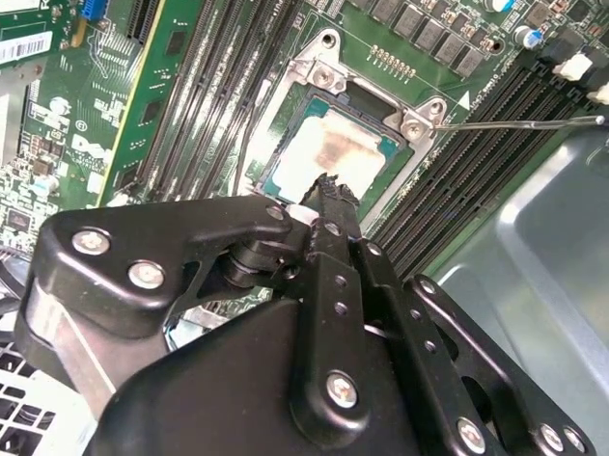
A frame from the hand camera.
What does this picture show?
A black robotic gripper reaches toward a processor in its socket on a green circuit board, with rows of long dark slots on either side.
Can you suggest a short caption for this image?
Robot gripper over a computer motherboard
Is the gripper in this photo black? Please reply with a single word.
Yes
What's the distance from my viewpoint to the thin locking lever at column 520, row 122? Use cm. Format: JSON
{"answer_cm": 17.2}
